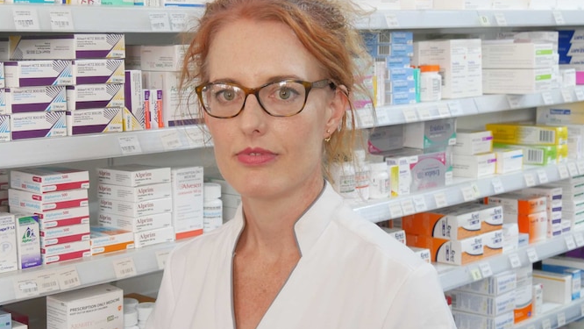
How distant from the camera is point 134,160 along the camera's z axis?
3217mm

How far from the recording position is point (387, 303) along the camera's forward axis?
5.67ft

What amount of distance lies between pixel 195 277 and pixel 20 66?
0.82 m

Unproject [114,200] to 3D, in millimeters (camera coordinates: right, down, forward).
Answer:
(-572, 116, 2804)

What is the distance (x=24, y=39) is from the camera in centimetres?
256

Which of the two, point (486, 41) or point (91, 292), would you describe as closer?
point (91, 292)

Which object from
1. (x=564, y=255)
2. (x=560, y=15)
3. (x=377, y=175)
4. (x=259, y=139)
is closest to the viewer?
(x=259, y=139)

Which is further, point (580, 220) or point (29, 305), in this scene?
point (580, 220)

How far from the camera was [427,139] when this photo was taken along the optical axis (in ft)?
12.5

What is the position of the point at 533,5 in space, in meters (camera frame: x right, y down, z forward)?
(1.11, -0.73, 4.09)

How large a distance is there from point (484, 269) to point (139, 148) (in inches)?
73.0

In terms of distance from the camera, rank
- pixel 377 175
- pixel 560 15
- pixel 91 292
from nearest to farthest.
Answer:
pixel 91 292 < pixel 377 175 < pixel 560 15

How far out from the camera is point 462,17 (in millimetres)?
3598

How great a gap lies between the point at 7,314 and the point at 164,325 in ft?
1.89

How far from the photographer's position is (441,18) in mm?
3518

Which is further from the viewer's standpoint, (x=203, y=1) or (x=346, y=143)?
(x=203, y=1)

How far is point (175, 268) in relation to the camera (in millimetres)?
2131

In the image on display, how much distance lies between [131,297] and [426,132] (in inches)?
59.8

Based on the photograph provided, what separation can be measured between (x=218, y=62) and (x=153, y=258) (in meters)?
1.04

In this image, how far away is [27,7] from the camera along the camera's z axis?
2.29 metres

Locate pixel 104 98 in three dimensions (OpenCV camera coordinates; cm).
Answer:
(-56, -20, 259)

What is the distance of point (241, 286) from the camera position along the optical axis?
1981mm

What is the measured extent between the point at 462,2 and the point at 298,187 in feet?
6.65
